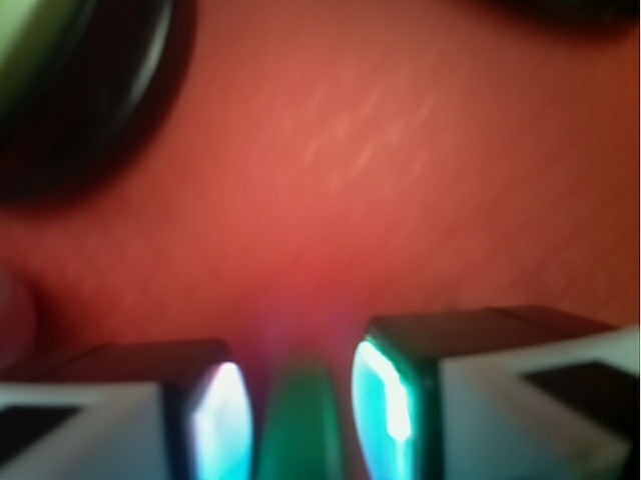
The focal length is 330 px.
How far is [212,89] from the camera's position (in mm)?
71

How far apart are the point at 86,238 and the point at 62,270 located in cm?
1.0

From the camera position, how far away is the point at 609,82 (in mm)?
63

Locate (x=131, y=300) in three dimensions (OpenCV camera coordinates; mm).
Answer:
(-39, 12, 73)

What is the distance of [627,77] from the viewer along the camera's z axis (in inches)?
2.48

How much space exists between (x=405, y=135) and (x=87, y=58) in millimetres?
61

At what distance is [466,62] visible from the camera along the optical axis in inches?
2.61

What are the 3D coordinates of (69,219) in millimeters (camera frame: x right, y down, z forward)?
(-55, -6, 74)

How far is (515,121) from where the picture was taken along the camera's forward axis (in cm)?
6.5

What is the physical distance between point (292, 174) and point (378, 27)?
0.036 m

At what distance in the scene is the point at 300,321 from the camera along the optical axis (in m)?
0.069

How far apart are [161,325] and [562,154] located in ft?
0.305

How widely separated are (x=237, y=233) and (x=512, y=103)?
0.064 m

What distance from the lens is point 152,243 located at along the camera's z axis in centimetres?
7.2

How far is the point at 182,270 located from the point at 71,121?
0.119 ft

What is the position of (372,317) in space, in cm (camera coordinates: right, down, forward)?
(1.4, 1.5, 6.8)

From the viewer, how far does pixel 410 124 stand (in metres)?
0.067

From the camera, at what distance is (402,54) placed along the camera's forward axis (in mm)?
67
